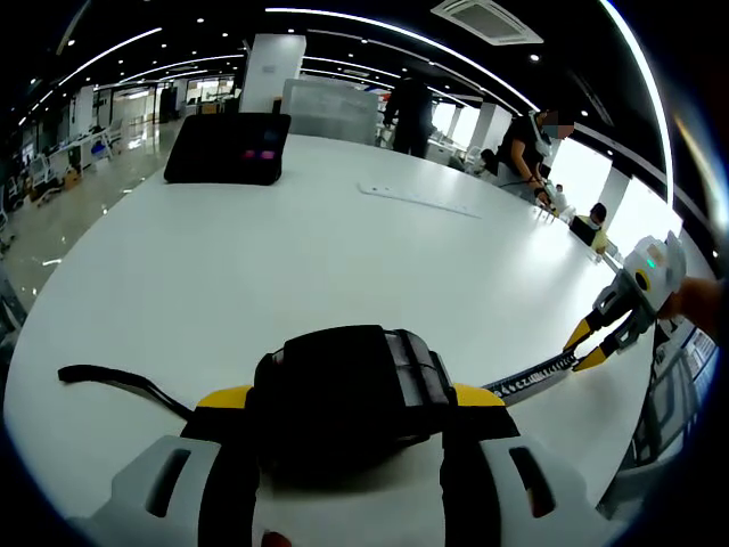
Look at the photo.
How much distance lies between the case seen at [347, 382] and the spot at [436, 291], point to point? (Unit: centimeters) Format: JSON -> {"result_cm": 21.4}
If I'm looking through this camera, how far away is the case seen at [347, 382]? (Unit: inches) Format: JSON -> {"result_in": 2.8}
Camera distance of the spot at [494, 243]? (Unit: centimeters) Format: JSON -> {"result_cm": 43.7}
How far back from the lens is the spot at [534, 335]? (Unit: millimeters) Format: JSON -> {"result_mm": 242}
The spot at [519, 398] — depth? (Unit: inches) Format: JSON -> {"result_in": 6.4}
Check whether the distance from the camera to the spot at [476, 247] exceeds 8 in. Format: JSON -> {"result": true}
